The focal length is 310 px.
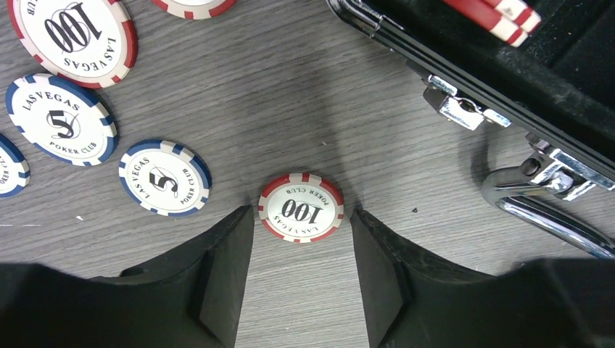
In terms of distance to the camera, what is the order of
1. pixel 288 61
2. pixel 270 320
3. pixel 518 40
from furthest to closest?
pixel 270 320 > pixel 288 61 > pixel 518 40

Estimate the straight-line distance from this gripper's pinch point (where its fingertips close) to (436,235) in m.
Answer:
0.069

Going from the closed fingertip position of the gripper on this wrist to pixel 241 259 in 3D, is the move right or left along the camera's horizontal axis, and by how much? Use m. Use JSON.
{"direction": "left", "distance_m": 0.022}

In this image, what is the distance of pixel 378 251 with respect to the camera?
0.302 ft

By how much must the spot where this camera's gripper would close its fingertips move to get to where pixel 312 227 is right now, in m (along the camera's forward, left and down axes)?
(0.002, -0.006, 0.007)

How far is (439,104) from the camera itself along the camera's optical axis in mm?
85

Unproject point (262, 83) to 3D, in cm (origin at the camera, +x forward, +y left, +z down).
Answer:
(11.7, 1.7, -3.4)

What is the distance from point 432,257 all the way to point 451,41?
0.056 m

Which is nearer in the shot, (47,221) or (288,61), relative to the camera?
(288,61)

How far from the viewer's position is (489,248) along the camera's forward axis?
0.529ft

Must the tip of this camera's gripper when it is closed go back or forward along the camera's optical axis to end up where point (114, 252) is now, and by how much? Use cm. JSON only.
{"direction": "forward", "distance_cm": 2.0}

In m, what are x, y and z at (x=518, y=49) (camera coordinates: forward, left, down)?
(0.069, -0.047, -0.028)

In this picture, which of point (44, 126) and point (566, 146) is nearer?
point (566, 146)

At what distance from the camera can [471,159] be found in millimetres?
133

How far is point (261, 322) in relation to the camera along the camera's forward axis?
0.204 meters

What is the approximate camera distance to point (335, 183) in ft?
0.463

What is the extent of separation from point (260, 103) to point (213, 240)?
5.4 cm

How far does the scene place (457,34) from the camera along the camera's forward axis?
2.78 inches

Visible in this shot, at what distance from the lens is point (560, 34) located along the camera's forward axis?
98 mm

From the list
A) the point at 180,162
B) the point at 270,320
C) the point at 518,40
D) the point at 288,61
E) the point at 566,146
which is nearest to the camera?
the point at 518,40

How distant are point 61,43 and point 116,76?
0.063 ft

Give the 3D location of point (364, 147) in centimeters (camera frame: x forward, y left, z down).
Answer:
(13.1, -2.4, -1.1)

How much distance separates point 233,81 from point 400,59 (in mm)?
61

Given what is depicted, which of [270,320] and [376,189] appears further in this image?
[270,320]

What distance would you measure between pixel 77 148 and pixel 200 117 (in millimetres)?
55

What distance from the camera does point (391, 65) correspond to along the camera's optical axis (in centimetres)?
11.2

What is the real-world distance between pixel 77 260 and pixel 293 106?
15.4cm
